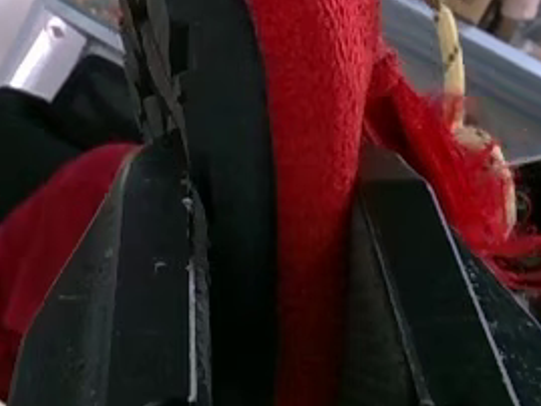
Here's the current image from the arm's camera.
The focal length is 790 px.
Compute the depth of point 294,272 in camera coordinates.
About 8.1 cm.

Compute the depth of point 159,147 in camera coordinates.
About 8.8 cm.

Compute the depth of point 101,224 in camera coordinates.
About 7.6 cm.

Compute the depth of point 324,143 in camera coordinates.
About 8.1 cm.

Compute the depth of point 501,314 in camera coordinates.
About 7.2 cm.

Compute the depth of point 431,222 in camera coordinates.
About 7.9 cm.

